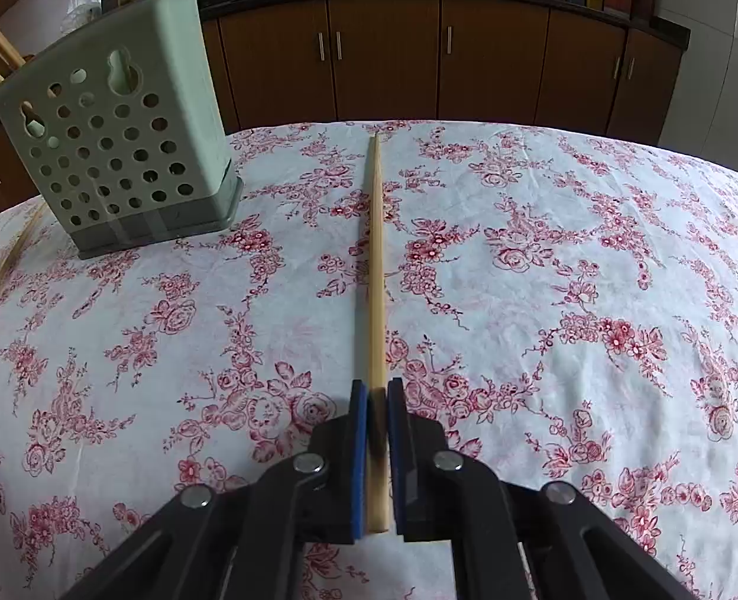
Question: Tell me the distance from the camera to the point at [230, 395]. Answer in cm.
Answer: 13.3 cm

Question: Checking: how far is the point at [675, 231] from my camera right now, in cm?
Answer: 19.2 cm

Question: Under 60 cm from the camera, the point at [557, 162]?
Answer: Yes

Question: Using depth, how far is the point at [113, 315] from the point at [675, 231], in cm?
Answer: 36.8 cm

Question: Need depth of the point at [369, 127] from the camera. Answer in cm.
Answer: 28.5 cm

Question: Tell me how far it is between the point at [369, 127] and the point at [557, 162]. Answer in cm.
Answer: 15.9 cm

Question: How far is the point at [113, 315] from me, looking through this camera, in cm?
Answer: 16.3 cm

